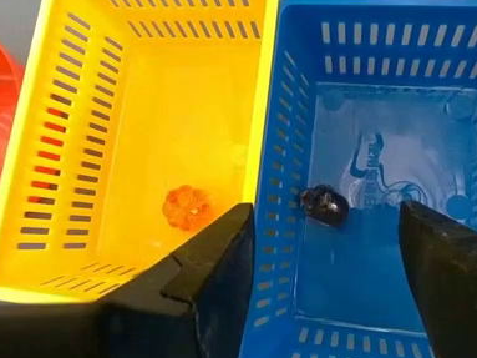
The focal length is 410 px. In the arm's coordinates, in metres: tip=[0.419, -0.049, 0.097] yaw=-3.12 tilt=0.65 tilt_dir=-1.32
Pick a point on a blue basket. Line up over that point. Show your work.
Blue basket: pixel (420, 172)
Where the gripper would land: (339, 249)
Gap right in the picture ≈ 0.041 m
Gap up in the picture ≈ 0.037 m
Picture right, in the arm's axes = (cos(yaw), sin(yaw)) = (cos(-3.12), sin(-3.12)) = (-1.000, -0.022)
Picture up, in the arm's axes = (-sin(yaw), cos(yaw)) = (0.022, -1.000)
Move = gap right * picture right + gap up * picture up = 0.041 * (-1.000, -0.022) + 0.037 * (0.022, -1.000) = (-0.040, -0.038) m
Target = tip + move = (0.419, -0.049) + (-0.040, -0.038) = (0.379, -0.087) m
Length of the move = sqrt((-0.040)^2 + (-0.038)^2) = 0.055 m
Lined up to begin with (within 0.02 m)? 0.055 >= 0.02, so no
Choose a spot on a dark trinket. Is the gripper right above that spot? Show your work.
Dark trinket: pixel (324, 203)
Where the gripper would land: (339, 249)
Gap right in the picture ≈ -0.006 m
Gap up in the picture ≈ 0.020 m
Picture right, in the arm's axes = (cos(yaw), sin(yaw)) = (cos(-3.12), sin(-3.12)) = (-1.000, -0.022)
Picture up, in the arm's axes = (-sin(yaw), cos(yaw)) = (0.022, -1.000)
Move = gap right * picture right + gap up * picture up = -0.006 * (-1.000, -0.022) + 0.020 * (0.022, -1.000) = (0.006, -0.020) m
Target = tip + move = (0.419, -0.049) + (0.006, -0.020) = (0.425, -0.069) m
Length of the move = sqrt(0.006^2 + (-0.020)^2) = 0.021 m
Lined up (within 0.02 m)? 0.021 >= 0.02, so no
